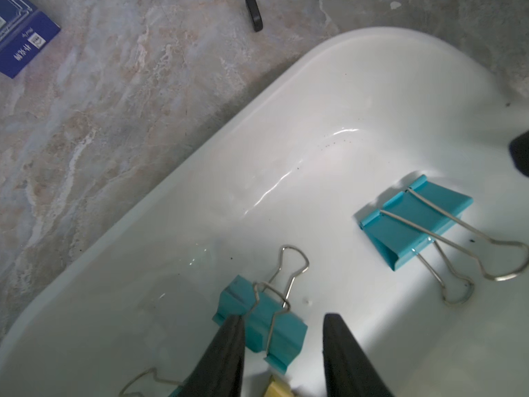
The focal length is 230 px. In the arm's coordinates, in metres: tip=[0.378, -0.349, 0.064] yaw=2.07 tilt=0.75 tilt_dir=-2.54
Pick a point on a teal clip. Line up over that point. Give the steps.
Teal clip: at (260, 323)
Where the gripper would land: (289, 306)
Offset right in the image ~ -0.015 m
Offset up in the image ~ -0.007 m
Image right, in the arm's axes = (cos(yaw), sin(yaw)) = (cos(2.07), sin(2.07)) = (-0.479, 0.878)
Image up, in the arm's axes = (-sin(yaw), cos(yaw)) = (-0.878, -0.479)
Move = offset right * image right + offset up * image up = -0.015 * (-0.479, 0.878) + (-0.007) * (-0.878, -0.479) = (0.013, -0.010) m
Target = tip + move = (0.378, -0.349) + (0.013, -0.010) = (0.391, -0.359) m
Length of the move = sqrt(0.013**2 + (-0.010)**2) = 0.016 m
Lined up before the move (within 0.02 m)? 0.016 < 0.02, so yes
